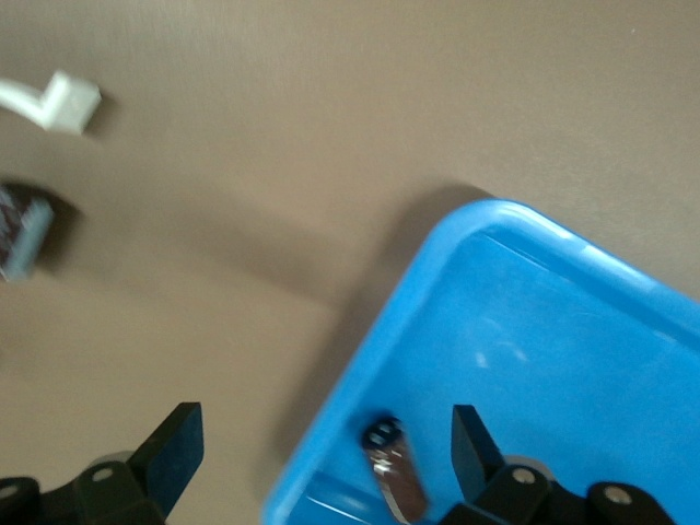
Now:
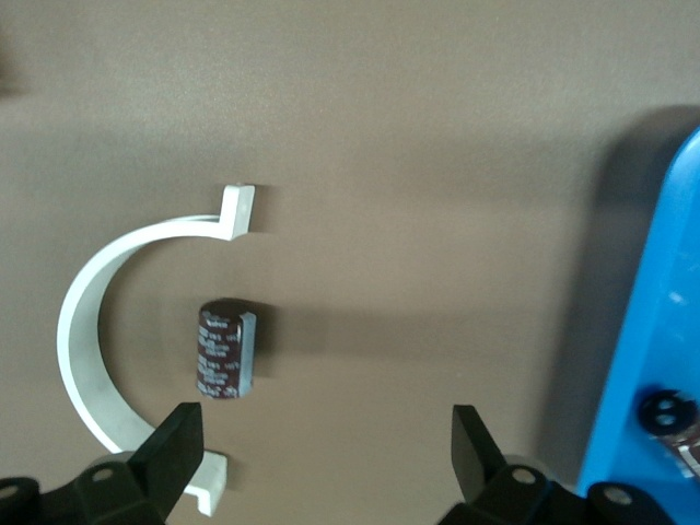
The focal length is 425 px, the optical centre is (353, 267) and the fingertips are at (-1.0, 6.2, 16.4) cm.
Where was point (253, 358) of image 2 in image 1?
[38, 252]
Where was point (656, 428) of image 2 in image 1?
[366, 442]
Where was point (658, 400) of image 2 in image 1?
[381, 422]
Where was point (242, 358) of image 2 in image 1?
[22, 244]
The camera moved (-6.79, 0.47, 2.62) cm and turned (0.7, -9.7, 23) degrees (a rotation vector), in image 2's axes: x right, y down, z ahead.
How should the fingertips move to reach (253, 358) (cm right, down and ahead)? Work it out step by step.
Same point in image 1: (38, 252)
Lens distortion: small
Without the rotation = (38, 252) rotated by (-0.7, 9.7, -23) degrees = (154, 357)
Disparity in x = 154 − 253 = -99 px
Pixels from centre = 154 − 353 = -199 px
Depth = (focal length × move right − pixels from centre × move ahead) ÷ disparity = (425 × (-6.79) − (-199) × 2.62) ÷ (-99) = (-2885.75 − (-521.38)) ÷ (-99) = -2364.37 ÷ (-99) = 23.9 cm
Right of the camera = (x − centre x) × depth ÷ focal length = (253 − 353) × 23.9 ÷ 425 = -5.6 cm
Down from the camera = (y − centre y) × depth ÷ focal length = (358 − 267) × 23.9 ÷ 425 = 5.1 cm
Offset = (right, down, depth) − fingertips = (-5.6, 5.1, 23.9) − (-1.0, 6.2, 16.4) = (-4.6, -1.1, 7.5) cm
Would closing now pinch that exact spot? no
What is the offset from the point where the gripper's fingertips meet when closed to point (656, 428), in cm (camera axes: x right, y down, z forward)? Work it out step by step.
Same point in image 1: (366, 442)
Lens distortion: small
Without the rotation = (366, 442) rotated by (-0.7, 9.7, -23) degrees = (509, 420)
Disparity in x = 509 − 656 = -147 px
Pixels from centre = 509 − 353 = 156 px
Depth = (focal length × move right − pixels from centre × move ahead) ÷ disparity = (425 × (-6.79) − 156 × 2.62) ÷ (-147) = (-2885.75 − 408.72) ÷ (-147) = -3294.47 ÷ (-147) = 22.4 cm
Right of the camera ≈ 16.2 cm
Down from the camera ≈ 8.6 cm
Offset = (right, down, depth) − fingertips = (16.2, 8.6, 22.4) − (-1.0, 6.2, 16.4) = (17.2, 2.4, 6.0) cm
Would closing now pinch that exact spot? no
